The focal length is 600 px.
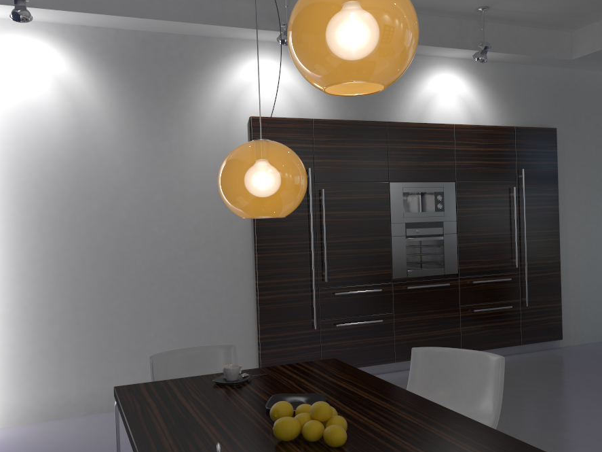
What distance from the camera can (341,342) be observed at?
5747mm

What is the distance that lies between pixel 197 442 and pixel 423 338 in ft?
14.5

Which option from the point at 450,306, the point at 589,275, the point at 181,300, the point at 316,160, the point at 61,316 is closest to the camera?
the point at 61,316

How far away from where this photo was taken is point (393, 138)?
19.7 ft

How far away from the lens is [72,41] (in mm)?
4960

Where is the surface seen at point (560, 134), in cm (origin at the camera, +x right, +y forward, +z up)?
(297, 689, 104)

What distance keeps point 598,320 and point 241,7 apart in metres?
5.35

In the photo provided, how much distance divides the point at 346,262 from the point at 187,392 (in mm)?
3320

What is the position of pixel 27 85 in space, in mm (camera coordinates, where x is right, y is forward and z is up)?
(-2170, 4829, 1114)

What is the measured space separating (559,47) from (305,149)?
3.13 metres

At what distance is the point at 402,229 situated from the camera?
602 cm

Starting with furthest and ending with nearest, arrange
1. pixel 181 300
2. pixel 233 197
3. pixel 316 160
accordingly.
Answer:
pixel 316 160, pixel 181 300, pixel 233 197

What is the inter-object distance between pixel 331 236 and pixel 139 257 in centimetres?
178

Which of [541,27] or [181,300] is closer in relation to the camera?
[181,300]

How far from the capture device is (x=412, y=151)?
6.07m

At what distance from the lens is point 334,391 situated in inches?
100

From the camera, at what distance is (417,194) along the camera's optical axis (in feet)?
21.0

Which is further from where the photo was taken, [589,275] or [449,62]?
[589,275]

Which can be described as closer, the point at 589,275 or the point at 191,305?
the point at 191,305

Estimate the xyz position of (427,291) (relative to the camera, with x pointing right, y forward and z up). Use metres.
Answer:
(1.30, 6.12, -0.67)

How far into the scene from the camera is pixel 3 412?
472 centimetres

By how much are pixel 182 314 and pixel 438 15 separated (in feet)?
12.3

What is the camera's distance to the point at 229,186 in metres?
2.28
